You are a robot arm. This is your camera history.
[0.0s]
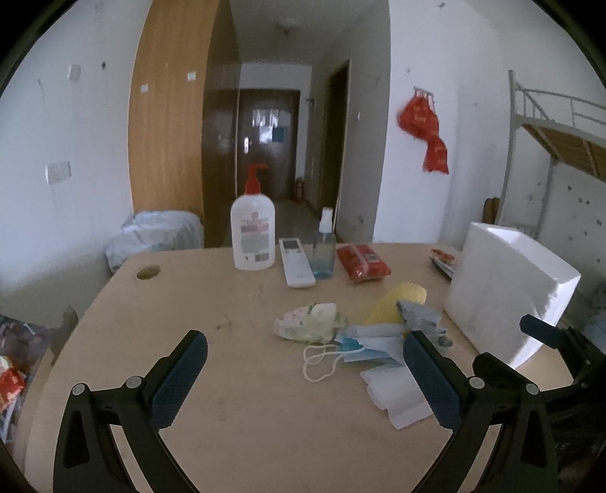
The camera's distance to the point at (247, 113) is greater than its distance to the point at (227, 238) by 2.5 ft.
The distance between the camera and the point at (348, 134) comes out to 6.6 ft.
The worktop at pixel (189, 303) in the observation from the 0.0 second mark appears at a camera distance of 1.1 ft.
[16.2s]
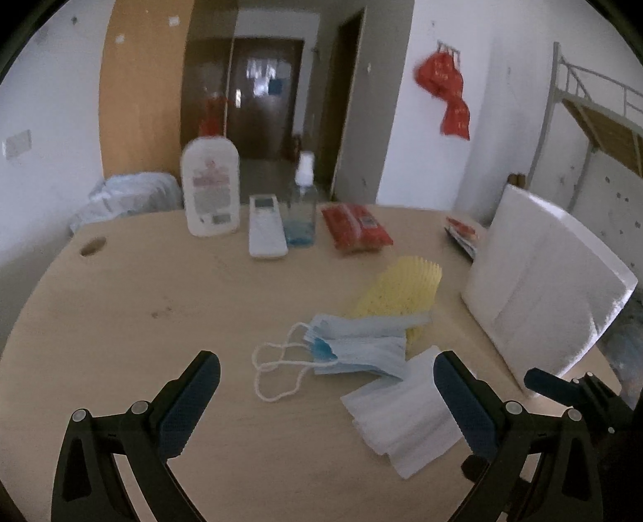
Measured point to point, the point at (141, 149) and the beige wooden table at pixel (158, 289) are 4.8 ft apart.
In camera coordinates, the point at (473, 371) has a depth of 0.7 ft.
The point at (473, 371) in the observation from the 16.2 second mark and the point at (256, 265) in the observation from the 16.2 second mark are 0.9 ft apart.
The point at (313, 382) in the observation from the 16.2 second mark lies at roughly 0.6 ft from the camera.
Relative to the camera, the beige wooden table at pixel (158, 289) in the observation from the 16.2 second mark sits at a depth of 0.8 ft.
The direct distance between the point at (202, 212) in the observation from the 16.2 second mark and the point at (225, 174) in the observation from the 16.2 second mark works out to 0.2 ft.
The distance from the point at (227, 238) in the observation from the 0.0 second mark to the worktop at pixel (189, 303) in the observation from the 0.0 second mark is 7.3 ft.
